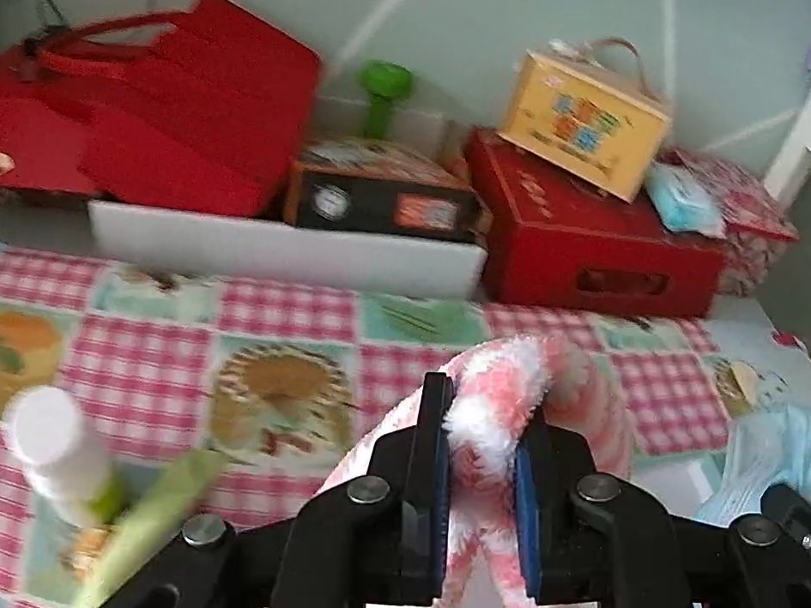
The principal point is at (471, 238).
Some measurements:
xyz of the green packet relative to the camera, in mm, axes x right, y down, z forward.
(-189, 158, 237)

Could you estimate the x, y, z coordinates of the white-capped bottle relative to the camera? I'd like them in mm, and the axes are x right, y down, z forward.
(-211, 107, 192)

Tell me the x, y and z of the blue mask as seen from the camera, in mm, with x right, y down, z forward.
(138, 95, 197)

